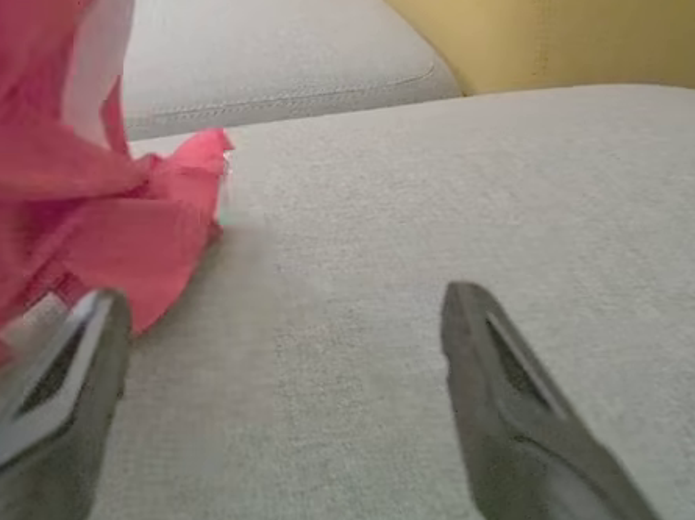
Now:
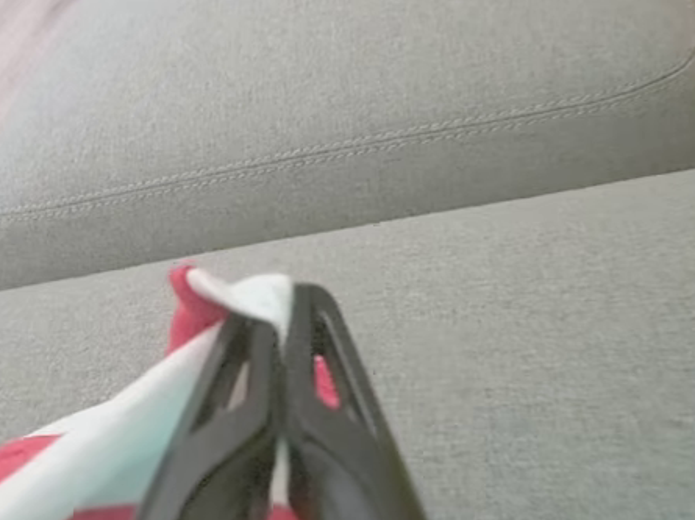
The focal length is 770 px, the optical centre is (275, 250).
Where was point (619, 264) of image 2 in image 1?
[400, 109]
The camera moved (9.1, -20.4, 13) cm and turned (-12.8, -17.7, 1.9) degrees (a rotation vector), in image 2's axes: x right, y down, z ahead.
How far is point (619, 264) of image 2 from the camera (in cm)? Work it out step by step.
In image 1: (400, 109)
Lens distortion: small
With the camera's turn undone = (400, 109) rotated by (12.8, 17.7, -1.9) degrees = (679, -118)
Disparity in y = -118 - 264 = -382 px
Pixels from centre = -118 - 250 = -368 px
Depth = (focal length * move down - pixels from centre * move ahead) / disparity = (770 * (-20.4) - (-368) * 13) / (-382) = (-15708 - (-4784)) / (-382) = -10924 / (-382) = 28.6 cm
